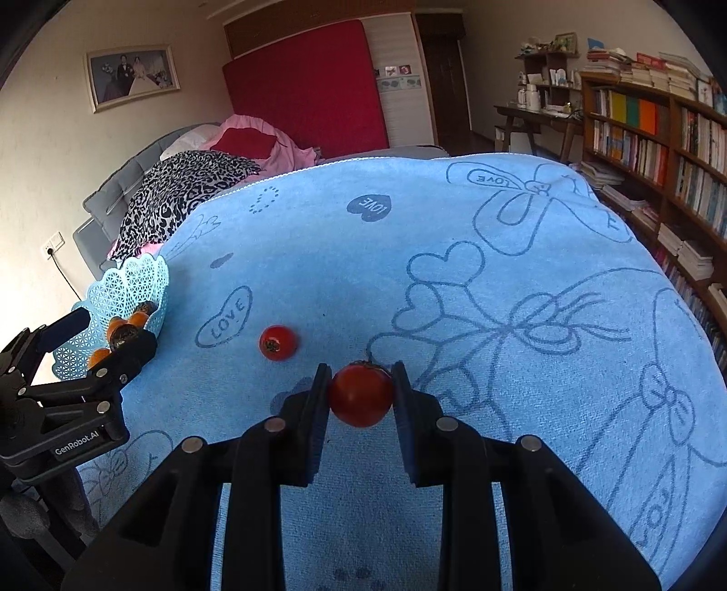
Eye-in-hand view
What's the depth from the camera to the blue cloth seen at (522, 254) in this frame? Around 24.0 centimeters
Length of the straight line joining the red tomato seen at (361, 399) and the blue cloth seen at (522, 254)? Around 22.3 centimeters
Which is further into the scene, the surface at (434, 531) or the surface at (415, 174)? The surface at (415, 174)
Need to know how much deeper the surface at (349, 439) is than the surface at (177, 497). Around 11.2 centimeters
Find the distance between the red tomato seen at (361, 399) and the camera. Around 10.7 centimeters
